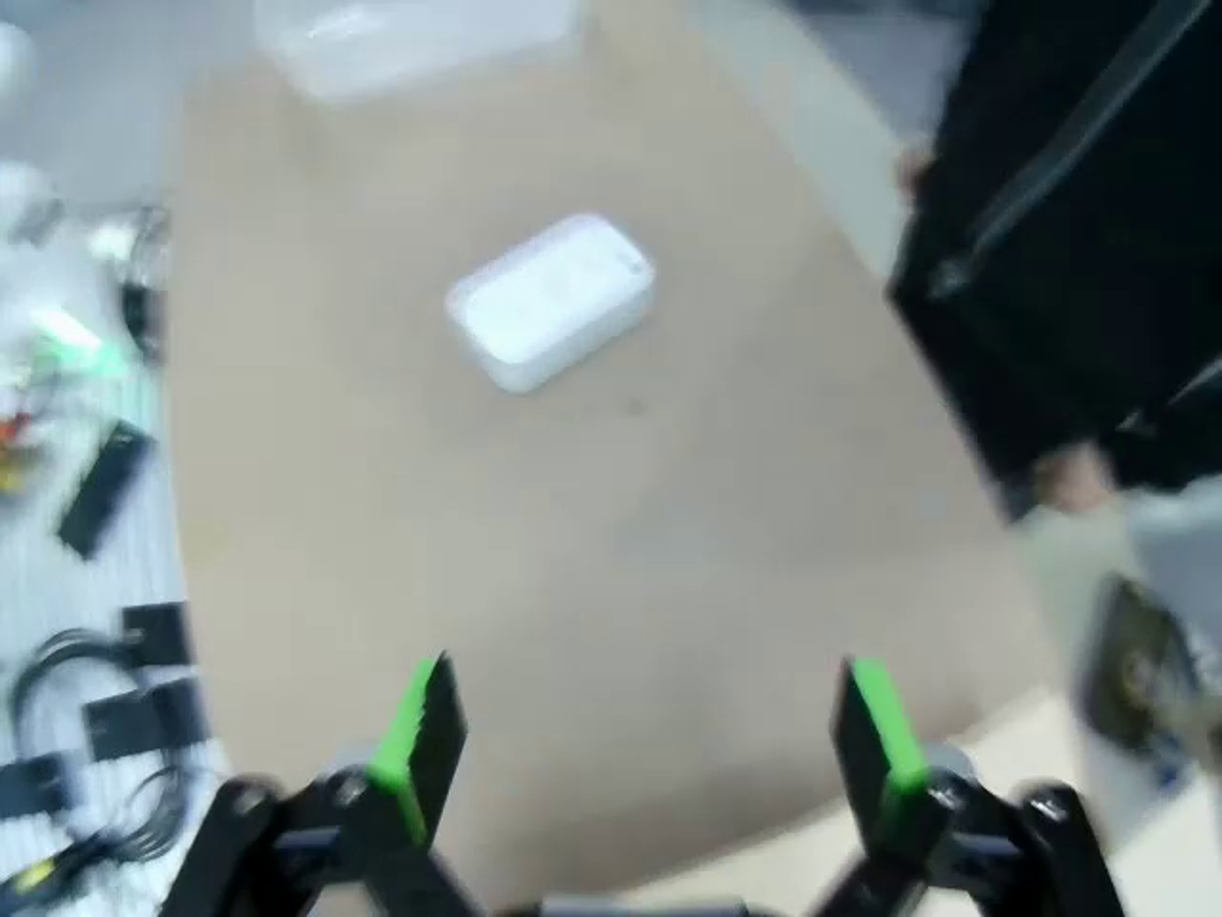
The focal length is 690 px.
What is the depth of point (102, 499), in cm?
58.0
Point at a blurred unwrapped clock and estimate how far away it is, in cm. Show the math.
Location: (550, 298)
Opposite edges: (522, 244), (590, 352)
Size in the image = sqrt((590 - 522)^2 + (352 - 244)^2) = 128 px
Physical size: about 9.4 cm
Depth = focal length * physical size / size in the image = 690 * 9.4 / 128 = 50.7 cm
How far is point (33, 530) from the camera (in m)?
0.576
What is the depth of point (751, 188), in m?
0.572
